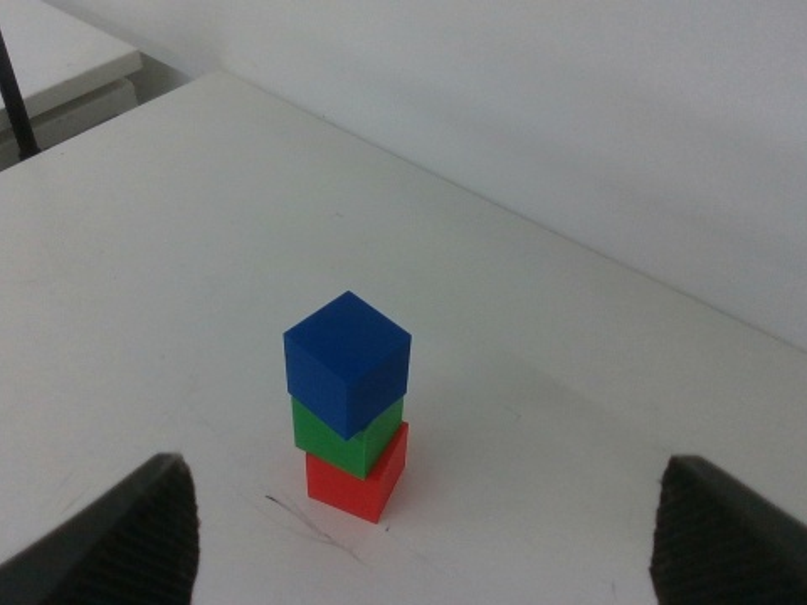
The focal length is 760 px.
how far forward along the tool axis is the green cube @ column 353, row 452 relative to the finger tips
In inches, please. Roughly 10.9 inches ahead of the tips.
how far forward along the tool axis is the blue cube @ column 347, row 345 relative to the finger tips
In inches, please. Roughly 10.1 inches ahead of the tips.
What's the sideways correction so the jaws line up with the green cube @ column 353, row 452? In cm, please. My estimate is 2.6 centimetres to the left.
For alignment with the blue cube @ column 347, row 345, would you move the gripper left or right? Confirmed: left.
